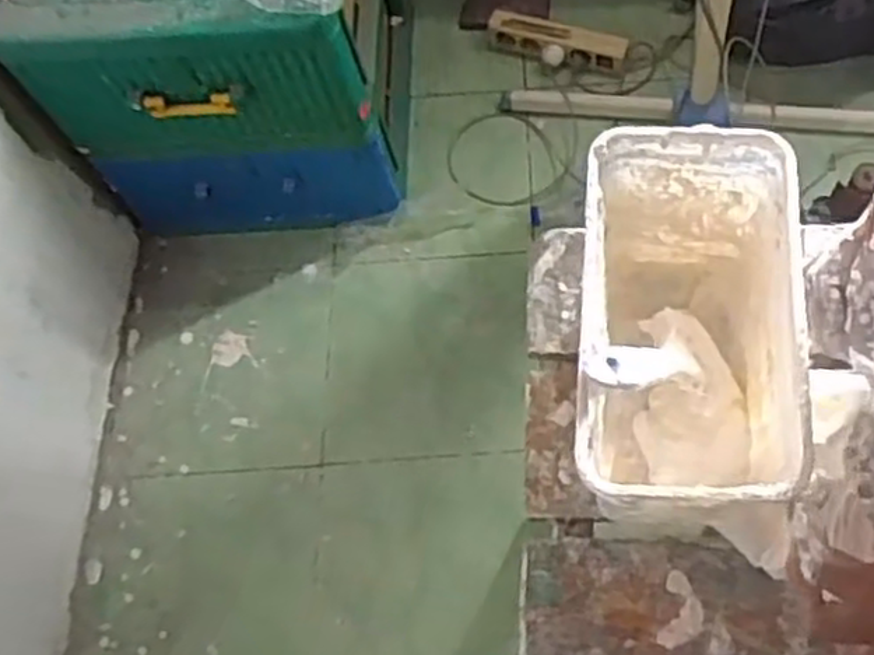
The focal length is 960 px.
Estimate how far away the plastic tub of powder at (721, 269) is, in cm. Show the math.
Opposite edges: (692, 128), (690, 511)
Actual span ≈ 21.4 cm
Span in pixels = √((692 - 690)² + (511 - 128)²) = 383 px
Depth = focal length × actual span / span in pixels = 960 × 21.4 / 383 = 53.6 cm
